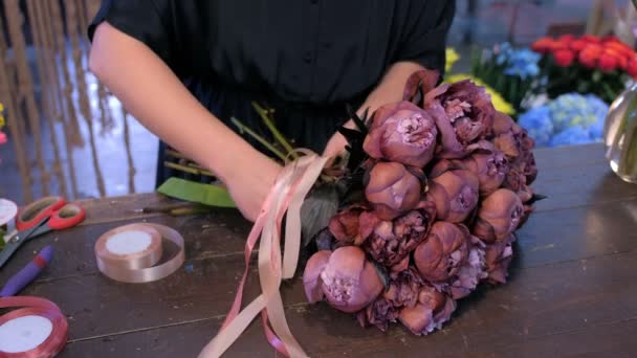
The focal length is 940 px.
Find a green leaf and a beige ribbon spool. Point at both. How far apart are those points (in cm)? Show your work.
Green leaf: at (197, 193), depth ≈ 154.1 cm
Beige ribbon spool: at (137, 252), depth ≈ 141.0 cm
Offset in the image plane ≈ 11.4 cm
Depth offset = 154.1 - 141.0 = 13.1 cm
Straight-line distance = √(offset in the image plane² + depth offset²) = √(11.4² + 13.1²) = 17.4 cm
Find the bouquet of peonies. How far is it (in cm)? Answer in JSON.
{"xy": [421, 207], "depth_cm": 125.5}
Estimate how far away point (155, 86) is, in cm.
147.0
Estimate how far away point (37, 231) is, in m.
1.503
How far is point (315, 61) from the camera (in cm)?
166.7
